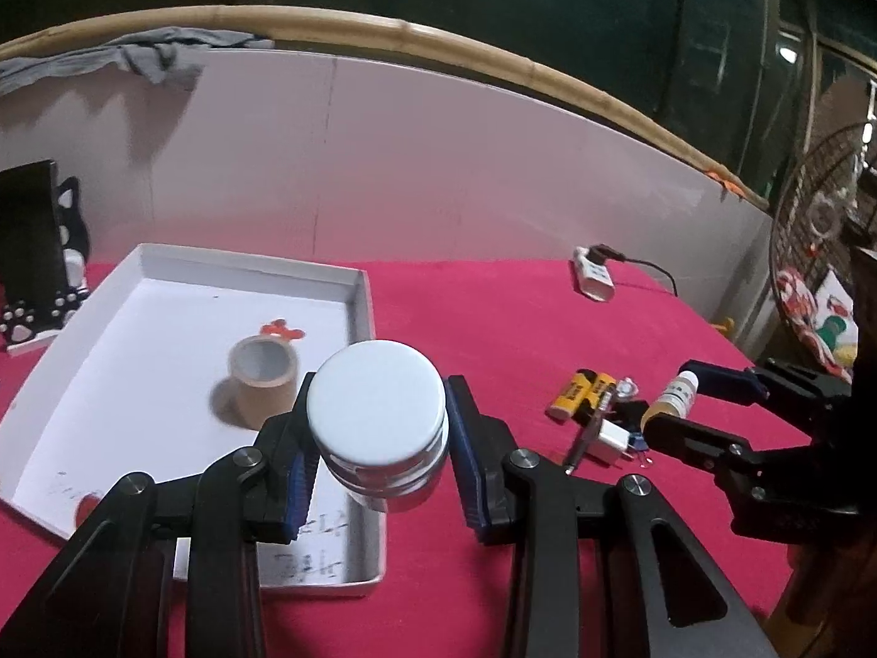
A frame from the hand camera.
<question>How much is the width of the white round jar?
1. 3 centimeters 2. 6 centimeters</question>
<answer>1</answer>
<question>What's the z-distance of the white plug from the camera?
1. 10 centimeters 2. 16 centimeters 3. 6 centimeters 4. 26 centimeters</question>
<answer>4</answer>
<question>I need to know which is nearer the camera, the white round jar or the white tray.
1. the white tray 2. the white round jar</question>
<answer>2</answer>
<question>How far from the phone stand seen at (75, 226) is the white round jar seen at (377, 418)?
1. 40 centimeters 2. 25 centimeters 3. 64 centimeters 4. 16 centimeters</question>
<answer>1</answer>
